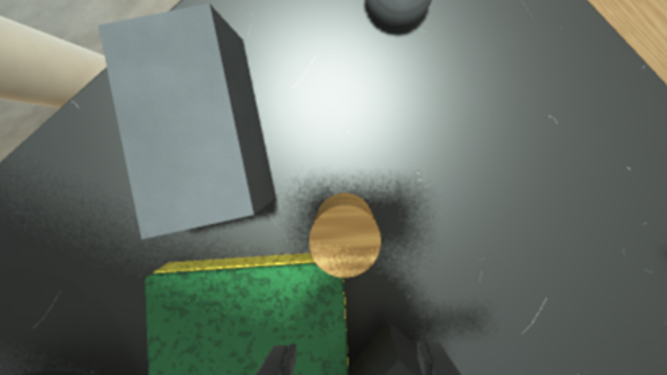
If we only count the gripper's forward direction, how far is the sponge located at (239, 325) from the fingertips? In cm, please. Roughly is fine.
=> roughly 10 centimeters
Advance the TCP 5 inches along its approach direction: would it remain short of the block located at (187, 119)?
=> no
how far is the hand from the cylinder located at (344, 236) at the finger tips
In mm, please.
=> roughly 74 millimeters
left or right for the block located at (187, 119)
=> left
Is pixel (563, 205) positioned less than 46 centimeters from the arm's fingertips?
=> yes
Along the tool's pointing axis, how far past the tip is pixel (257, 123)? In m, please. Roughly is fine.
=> roughly 0.12 meters
